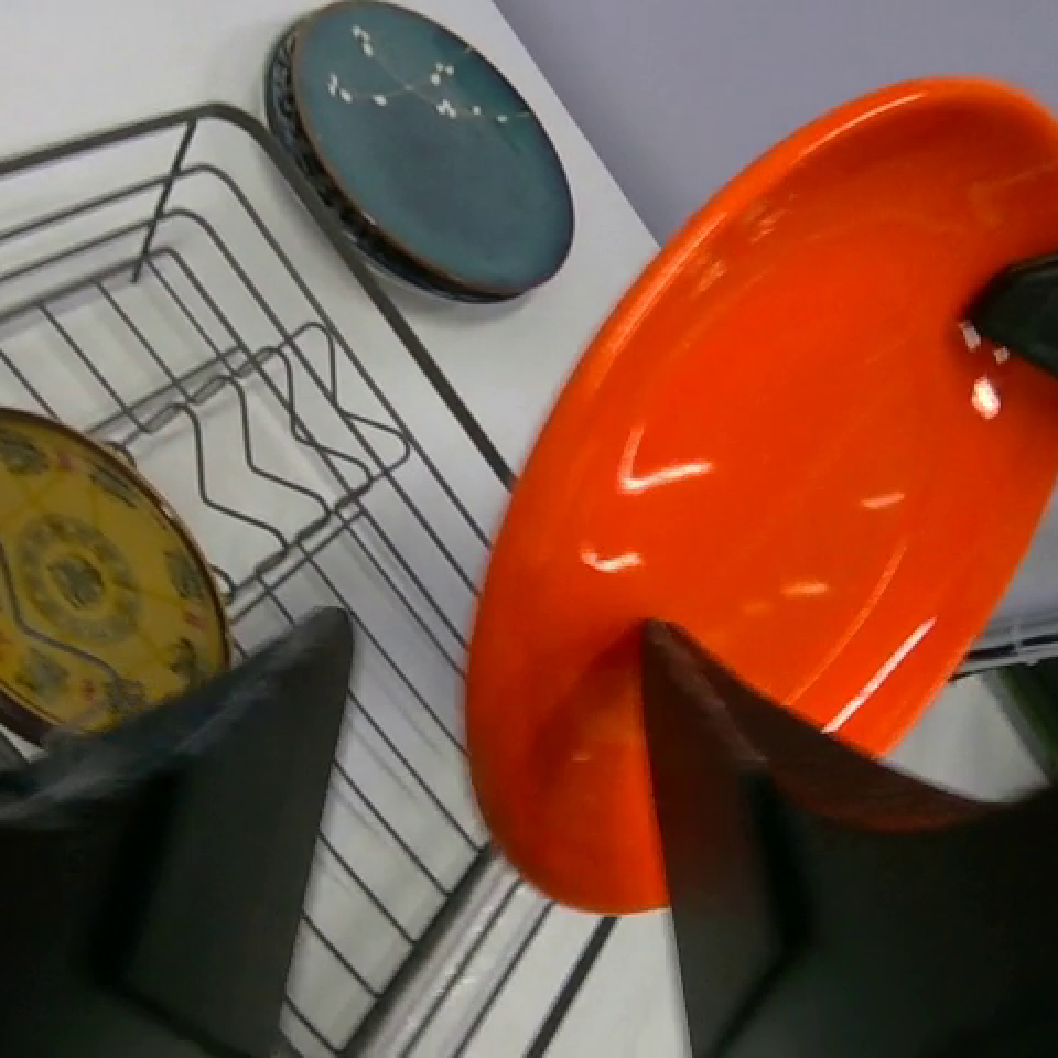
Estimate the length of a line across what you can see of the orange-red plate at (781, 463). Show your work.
Physical span ~ 14.2 cm
Opposite edges: (556, 895), (1008, 90)
Span in the image = sqrt((1008 - 556)**2 + (895 - 90)**2) = 923 px
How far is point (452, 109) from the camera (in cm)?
59.9
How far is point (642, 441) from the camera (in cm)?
13.3
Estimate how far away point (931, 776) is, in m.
0.81
